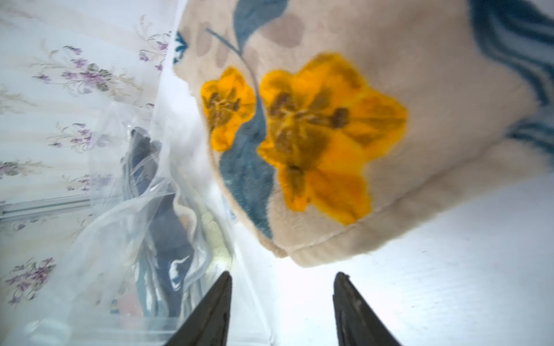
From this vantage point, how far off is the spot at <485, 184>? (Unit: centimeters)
That's 7.3 centimeters.

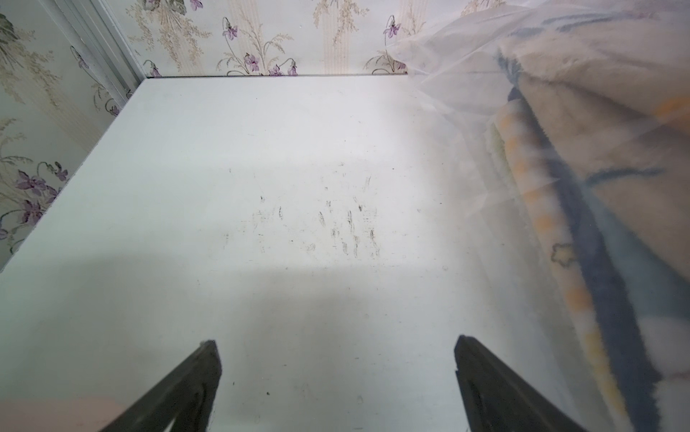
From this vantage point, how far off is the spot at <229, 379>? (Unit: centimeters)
That's 15.0 centimeters.

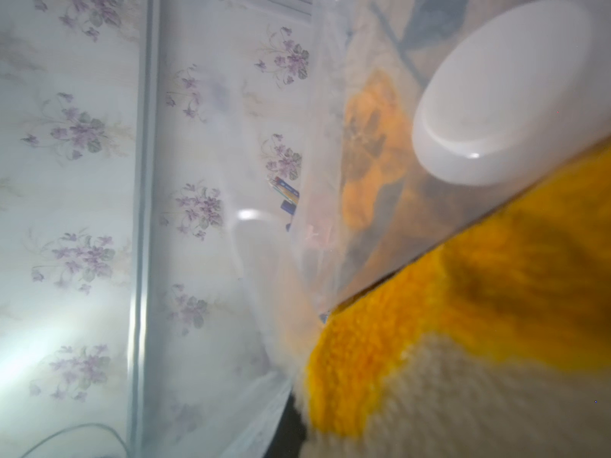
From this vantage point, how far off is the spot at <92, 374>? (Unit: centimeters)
That's 54.8 centimeters.

